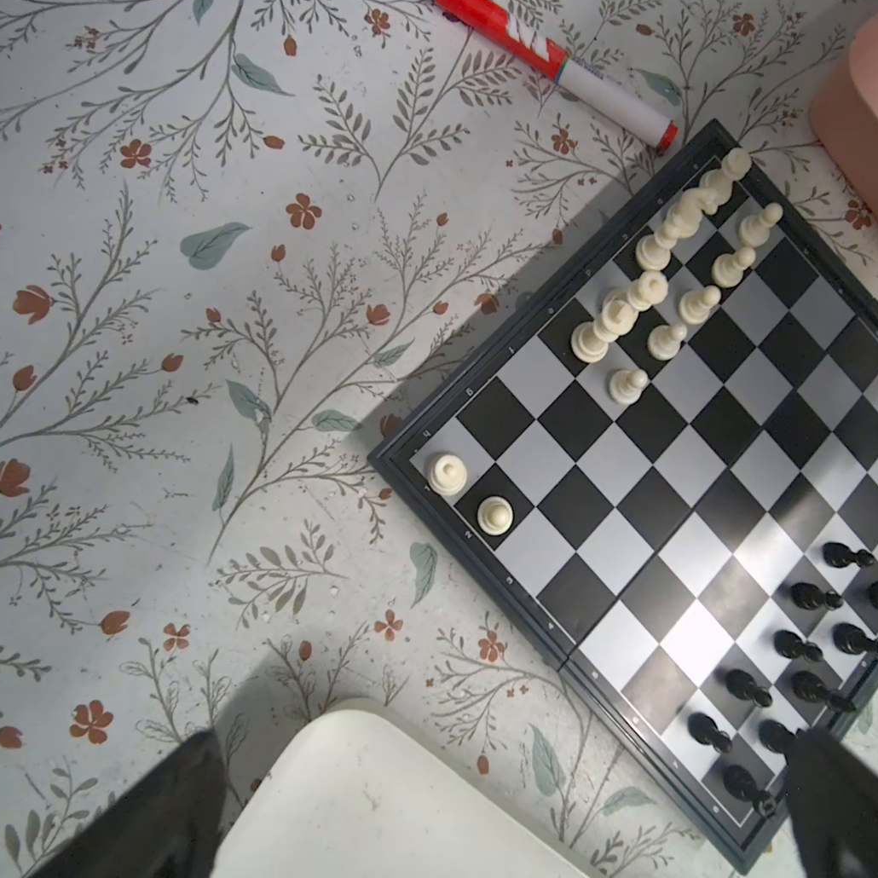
Moving the black chessman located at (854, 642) away from the photo's centre by pushing: which side is the pusher on, left or right? Format: JSON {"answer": "left"}
Which edge of the photo, left or right, is the black chessman nearer to? Format: JSON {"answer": "right"}
